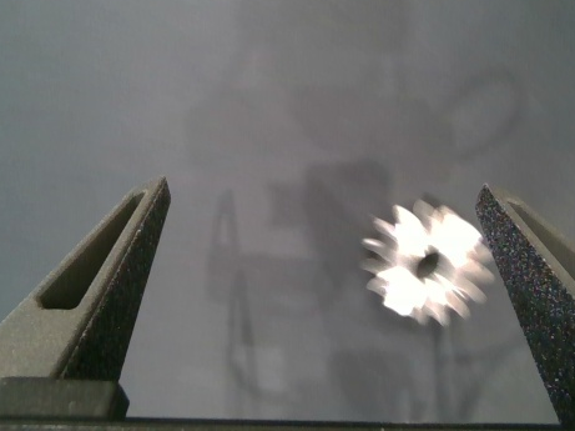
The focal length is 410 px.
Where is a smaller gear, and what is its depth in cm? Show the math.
Position in the image: (429, 270)
Endpoints: (399, 314), (455, 214)
Span in the image = √((455 - 399)² + (314 - 214)²) = 115 px
Actual span ≈ 6.0 cm
Distance from the camera = focal length · actual span / span in the image = 410 · 6.0 / 115 = 21.4 cm
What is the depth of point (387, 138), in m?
0.208
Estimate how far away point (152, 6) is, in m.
0.215
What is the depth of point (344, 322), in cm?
21.7
